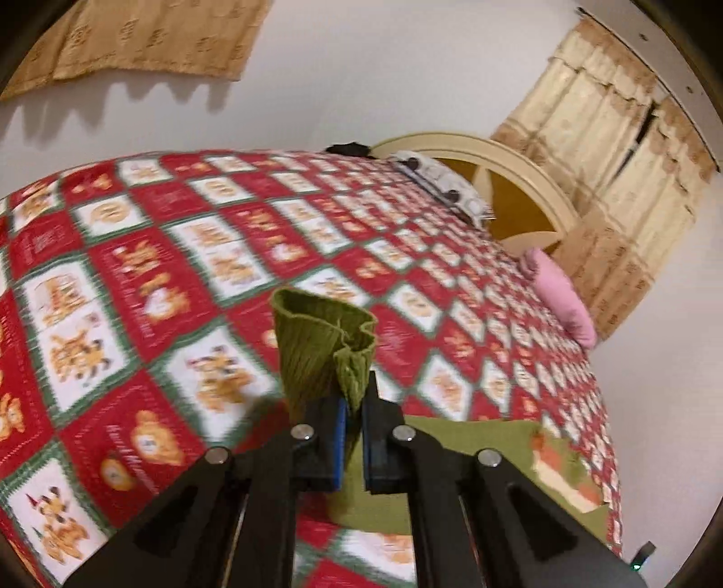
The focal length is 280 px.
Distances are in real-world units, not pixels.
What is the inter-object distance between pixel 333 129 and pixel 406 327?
1.875m

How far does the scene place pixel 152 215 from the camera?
257 millimetres

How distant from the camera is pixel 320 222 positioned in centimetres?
45.7

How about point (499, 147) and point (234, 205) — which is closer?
point (234, 205)

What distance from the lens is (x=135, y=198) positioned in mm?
255

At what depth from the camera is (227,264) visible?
0.279m

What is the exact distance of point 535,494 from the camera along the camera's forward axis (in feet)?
0.136

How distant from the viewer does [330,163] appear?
0.807 m

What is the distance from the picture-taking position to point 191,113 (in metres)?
0.896

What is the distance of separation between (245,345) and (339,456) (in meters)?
0.184

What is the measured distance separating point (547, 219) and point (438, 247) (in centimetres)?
117.8

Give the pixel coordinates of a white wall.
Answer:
[362,67]

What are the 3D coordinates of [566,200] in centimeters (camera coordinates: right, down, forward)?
(129.5, -65.8, 120.9)

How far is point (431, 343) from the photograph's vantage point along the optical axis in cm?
36.7

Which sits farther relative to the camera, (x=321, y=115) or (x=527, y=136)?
(x=321, y=115)

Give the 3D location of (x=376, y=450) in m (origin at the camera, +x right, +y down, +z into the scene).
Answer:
(0.006, 0.038, 0.068)

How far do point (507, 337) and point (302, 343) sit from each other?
1.887ft

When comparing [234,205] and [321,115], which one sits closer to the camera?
[234,205]
